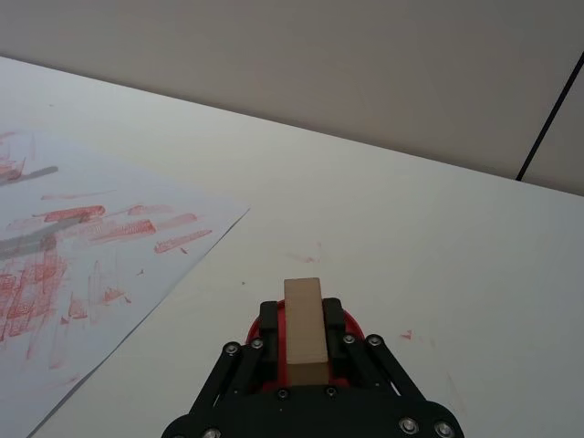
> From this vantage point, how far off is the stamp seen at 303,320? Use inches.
Roughly 6.1in.
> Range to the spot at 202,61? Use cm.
It's roughly 42.4cm from the lens.
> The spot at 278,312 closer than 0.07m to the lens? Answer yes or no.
no
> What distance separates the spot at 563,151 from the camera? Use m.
The depth is 0.323m.
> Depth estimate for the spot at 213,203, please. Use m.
It's roughly 0.308m from the lens.
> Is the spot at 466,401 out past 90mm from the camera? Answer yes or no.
yes
